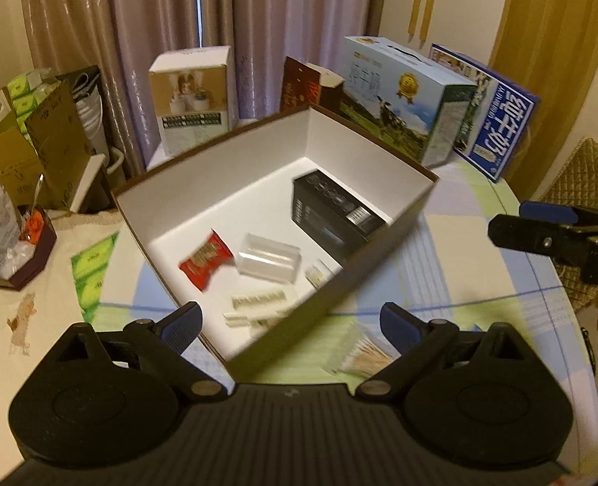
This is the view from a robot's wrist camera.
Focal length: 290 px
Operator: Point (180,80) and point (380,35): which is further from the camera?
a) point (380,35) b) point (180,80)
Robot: a)
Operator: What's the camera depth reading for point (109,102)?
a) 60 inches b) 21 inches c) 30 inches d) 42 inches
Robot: d)
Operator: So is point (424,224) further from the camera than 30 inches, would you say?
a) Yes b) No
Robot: b)
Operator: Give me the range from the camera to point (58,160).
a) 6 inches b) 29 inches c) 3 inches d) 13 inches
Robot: b)
